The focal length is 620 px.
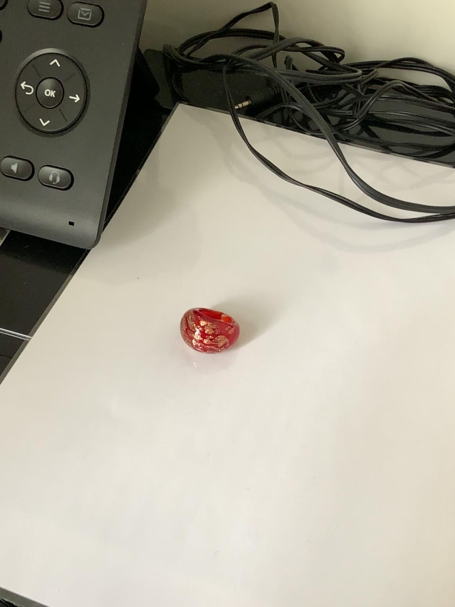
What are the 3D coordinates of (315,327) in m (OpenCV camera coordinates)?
(0.04, 0.01, 0.30)

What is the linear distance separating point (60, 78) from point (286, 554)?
0.81 ft

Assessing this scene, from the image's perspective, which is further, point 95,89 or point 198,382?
point 95,89

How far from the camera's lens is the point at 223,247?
338mm

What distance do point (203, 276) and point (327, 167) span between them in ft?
0.37

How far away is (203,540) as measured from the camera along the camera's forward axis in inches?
9.5

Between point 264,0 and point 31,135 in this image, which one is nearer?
point 31,135

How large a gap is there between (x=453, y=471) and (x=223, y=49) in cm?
36

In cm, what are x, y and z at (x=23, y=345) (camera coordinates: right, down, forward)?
(-10, 2, 30)

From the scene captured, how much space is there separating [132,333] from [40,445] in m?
0.07

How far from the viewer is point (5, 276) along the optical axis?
1.06 feet

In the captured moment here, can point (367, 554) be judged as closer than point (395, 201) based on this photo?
Yes

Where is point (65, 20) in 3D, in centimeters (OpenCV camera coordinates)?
(-8, -14, 30)

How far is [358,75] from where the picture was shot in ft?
1.37

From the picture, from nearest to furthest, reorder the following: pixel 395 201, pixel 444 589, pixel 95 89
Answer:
pixel 444 589 → pixel 95 89 → pixel 395 201

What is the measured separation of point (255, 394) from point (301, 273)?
8 centimetres

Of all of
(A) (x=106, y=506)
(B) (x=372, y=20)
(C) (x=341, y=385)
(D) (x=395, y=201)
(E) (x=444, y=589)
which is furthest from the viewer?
(B) (x=372, y=20)

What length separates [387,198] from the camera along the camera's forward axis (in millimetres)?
357

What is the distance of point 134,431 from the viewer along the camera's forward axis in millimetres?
269

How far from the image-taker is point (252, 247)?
34cm

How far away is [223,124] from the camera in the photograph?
395mm

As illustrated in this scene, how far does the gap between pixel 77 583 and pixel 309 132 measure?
0.27 meters

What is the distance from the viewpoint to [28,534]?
0.24 metres
